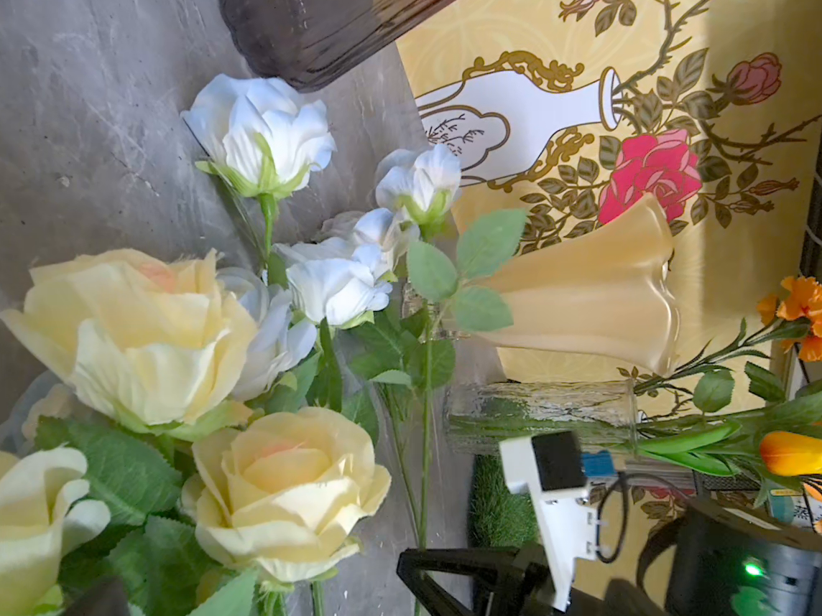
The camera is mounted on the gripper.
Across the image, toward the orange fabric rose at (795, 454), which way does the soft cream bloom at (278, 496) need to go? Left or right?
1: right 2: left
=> 1
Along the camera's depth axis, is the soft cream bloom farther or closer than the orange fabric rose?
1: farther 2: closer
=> 2
